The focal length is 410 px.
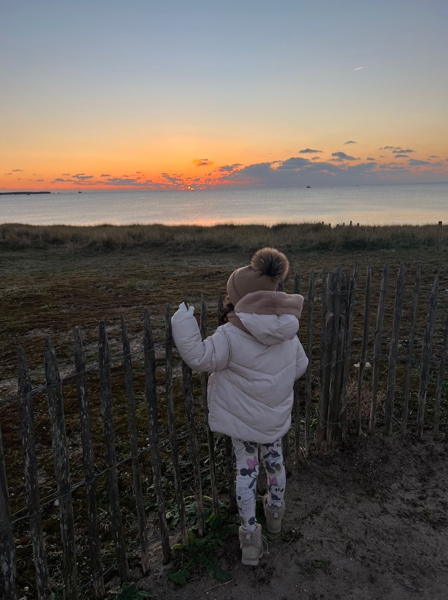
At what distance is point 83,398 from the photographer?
2299 mm

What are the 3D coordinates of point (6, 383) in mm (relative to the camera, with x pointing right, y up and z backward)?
(-2882, -1112, -5404)

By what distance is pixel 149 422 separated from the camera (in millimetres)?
2709

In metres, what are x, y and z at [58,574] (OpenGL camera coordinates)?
(-1.11, -1.85, -2.74)

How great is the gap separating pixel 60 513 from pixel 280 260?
195 centimetres

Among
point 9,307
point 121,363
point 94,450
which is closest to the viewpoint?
point 94,450

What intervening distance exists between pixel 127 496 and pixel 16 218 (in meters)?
85.6

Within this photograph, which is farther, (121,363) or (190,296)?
(190,296)

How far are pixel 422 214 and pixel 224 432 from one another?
6956cm

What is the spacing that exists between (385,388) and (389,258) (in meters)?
10.3

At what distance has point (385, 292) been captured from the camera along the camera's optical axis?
397 cm

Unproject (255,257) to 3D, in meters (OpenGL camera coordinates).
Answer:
(0.20, 0.27, -2.56)

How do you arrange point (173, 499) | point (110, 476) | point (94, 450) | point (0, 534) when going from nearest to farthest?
1. point (0, 534)
2. point (110, 476)
3. point (173, 499)
4. point (94, 450)

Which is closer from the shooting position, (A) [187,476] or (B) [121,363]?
(A) [187,476]

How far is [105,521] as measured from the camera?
3210 mm

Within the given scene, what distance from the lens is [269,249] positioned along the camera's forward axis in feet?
8.42

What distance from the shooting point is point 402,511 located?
10.6 feet

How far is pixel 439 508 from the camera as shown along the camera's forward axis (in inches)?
129

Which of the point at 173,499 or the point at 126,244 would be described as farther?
the point at 126,244

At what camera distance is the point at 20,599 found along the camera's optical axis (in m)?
2.58

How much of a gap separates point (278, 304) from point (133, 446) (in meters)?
1.30

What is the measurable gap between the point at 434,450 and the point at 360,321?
12.3 feet

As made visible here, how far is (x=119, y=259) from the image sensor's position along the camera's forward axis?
53.8 feet
